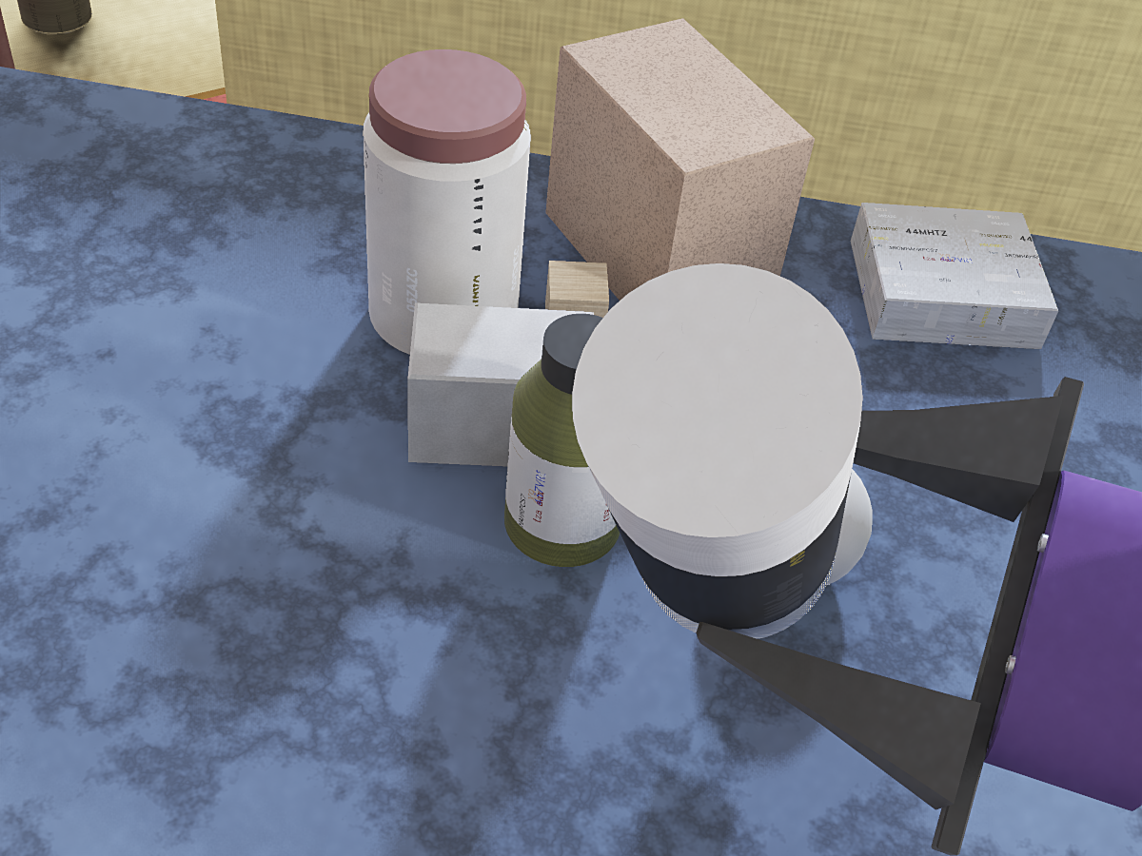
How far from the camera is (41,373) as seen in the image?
23.73 inches

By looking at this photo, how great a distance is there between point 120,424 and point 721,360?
0.373m

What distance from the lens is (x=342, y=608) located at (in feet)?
1.741

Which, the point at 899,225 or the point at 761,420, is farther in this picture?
the point at 899,225

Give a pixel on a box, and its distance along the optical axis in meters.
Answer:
(670,158), 0.584 meters

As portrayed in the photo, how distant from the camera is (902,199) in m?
1.151

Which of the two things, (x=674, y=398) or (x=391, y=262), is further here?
(x=391, y=262)

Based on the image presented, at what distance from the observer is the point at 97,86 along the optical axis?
0.754 meters

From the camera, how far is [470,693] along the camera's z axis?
1.671 ft

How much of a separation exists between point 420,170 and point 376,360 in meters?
0.109

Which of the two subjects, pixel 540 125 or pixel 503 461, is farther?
pixel 540 125

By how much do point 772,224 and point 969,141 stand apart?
540 mm

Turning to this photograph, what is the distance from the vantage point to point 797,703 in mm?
373

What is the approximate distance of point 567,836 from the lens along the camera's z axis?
0.474 metres

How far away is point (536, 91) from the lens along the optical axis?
113.2 cm

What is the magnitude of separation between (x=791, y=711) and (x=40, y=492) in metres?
0.311

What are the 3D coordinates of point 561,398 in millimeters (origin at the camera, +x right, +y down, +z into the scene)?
(-4, -11, 498)

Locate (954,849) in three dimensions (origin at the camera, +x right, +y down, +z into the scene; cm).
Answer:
(9.9, 10.9, 35.4)
